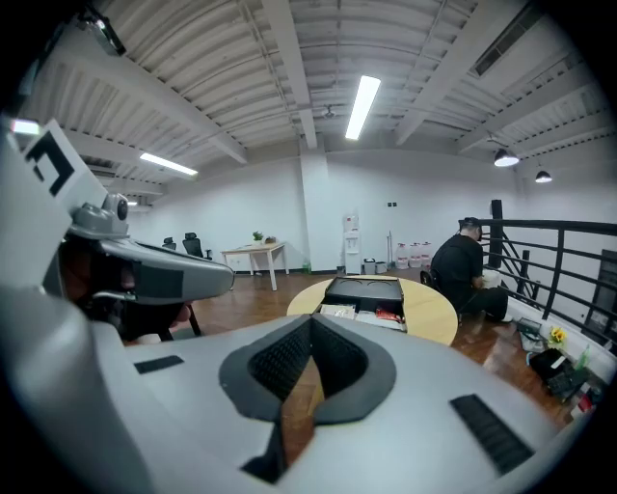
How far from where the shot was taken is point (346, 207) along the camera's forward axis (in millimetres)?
2924

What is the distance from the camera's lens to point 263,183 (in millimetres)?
3073

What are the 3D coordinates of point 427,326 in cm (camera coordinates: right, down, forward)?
(31.7, 22.0, 29.6)

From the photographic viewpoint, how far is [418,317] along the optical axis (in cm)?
34.2

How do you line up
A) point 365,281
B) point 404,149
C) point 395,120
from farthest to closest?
point 404,149 > point 395,120 > point 365,281

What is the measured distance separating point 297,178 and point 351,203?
127.2 cm

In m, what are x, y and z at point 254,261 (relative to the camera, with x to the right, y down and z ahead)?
(-1.297, 0.410, 3.333)

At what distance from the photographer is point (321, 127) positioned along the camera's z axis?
242.6 centimetres

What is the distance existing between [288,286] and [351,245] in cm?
140.4

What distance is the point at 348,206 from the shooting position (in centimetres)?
291.6

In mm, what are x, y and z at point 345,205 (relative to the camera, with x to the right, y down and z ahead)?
(752, -827, 2920)

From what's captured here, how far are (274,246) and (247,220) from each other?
1.238m

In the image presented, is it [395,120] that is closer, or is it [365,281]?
[365,281]

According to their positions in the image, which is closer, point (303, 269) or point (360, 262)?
point (360, 262)

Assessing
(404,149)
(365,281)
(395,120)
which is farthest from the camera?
(404,149)

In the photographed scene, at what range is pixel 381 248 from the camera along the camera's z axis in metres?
2.899

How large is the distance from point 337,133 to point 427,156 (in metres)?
2.127

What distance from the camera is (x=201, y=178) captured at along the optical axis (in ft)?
10.545

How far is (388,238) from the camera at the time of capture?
112.86 inches

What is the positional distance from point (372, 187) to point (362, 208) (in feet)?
1.651

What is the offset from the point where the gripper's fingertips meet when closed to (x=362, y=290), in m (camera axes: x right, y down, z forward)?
(0.174, 0.094, 0.329)

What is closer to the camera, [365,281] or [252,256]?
[365,281]

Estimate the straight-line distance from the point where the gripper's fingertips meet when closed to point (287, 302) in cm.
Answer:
201.4

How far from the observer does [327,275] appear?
2.910 meters

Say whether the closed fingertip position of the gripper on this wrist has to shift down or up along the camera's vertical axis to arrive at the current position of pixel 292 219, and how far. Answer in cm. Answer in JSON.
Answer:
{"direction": "up", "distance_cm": 60.2}

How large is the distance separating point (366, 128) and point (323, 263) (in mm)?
2973

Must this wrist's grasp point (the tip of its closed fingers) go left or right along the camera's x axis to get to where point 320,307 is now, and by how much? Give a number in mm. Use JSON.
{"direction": "right", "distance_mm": 40}
